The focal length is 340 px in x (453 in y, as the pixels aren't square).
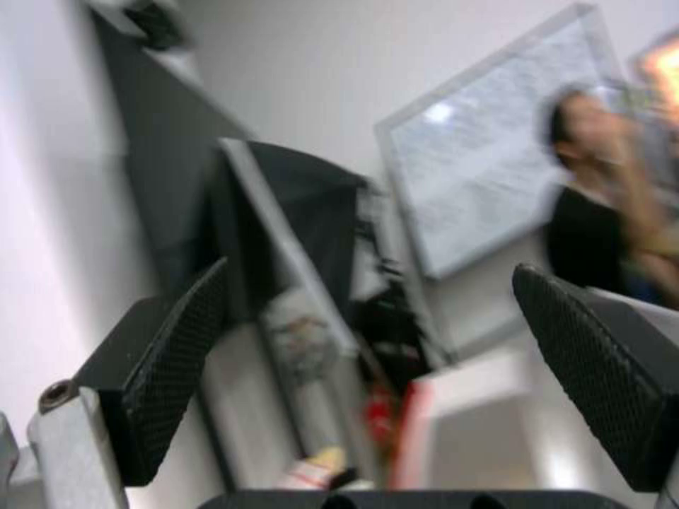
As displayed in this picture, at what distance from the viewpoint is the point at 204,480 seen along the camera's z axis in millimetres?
915

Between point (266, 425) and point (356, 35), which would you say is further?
point (356, 35)

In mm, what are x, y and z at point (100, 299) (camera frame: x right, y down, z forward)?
(-547, 71, 768)

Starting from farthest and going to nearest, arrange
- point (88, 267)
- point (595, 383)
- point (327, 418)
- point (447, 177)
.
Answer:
point (447, 177) → point (327, 418) → point (88, 267) → point (595, 383)

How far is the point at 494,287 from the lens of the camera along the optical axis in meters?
2.584

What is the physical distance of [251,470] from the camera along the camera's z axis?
1021 mm

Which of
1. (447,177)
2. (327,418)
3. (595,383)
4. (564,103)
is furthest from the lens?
(447,177)

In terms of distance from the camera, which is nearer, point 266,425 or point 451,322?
point 266,425

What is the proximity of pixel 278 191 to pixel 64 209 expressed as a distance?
589 mm

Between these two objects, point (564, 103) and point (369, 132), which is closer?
point (564, 103)

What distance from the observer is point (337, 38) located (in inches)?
97.73

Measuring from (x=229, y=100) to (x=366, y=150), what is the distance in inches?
42.12

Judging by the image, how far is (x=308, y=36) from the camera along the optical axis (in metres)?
2.495

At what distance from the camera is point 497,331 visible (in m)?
2.589

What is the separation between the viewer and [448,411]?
0.402 metres

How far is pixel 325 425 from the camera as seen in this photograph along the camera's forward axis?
1.807 meters

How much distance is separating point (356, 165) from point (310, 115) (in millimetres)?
433

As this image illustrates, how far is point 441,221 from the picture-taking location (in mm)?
2359

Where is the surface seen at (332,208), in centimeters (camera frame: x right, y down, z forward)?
(-3.7, -13.5, 126.6)

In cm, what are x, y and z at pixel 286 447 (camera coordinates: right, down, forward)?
(-20.6, 53.3, 127.3)

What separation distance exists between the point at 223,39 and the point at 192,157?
6.021 ft

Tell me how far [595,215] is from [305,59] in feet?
6.476

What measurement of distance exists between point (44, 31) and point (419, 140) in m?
1.993
